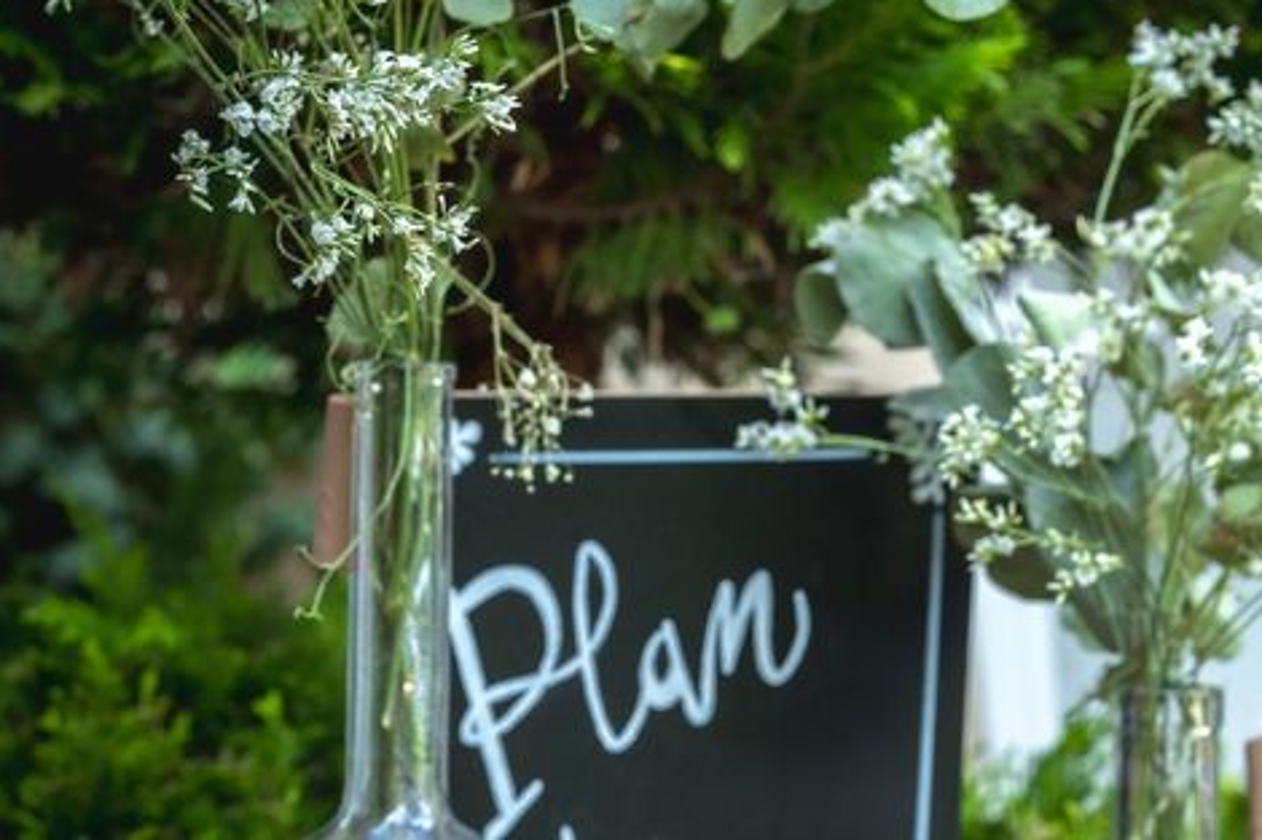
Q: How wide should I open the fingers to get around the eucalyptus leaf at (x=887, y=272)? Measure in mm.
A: About 38 millimetres.
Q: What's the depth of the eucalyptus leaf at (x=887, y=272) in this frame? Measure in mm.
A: 1032 millimetres or so.
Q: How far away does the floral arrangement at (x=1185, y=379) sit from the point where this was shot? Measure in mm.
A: That's 1047 millimetres.
